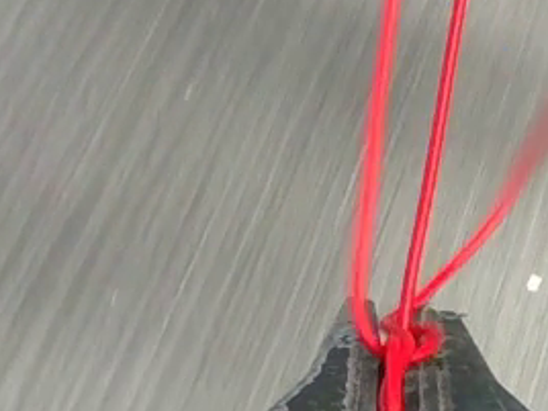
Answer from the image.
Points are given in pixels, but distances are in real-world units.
1. If I drew a straight line from point (528, 76) to point (195, 309), how long would it be?
~7.5 in
2. camera to point (528, 76) distance pls
~16.4 in
3. What is the distance between the camera and point (305, 207)?
~15.7 in
4. Estimate depth: point (195, 309).
~15.2 in
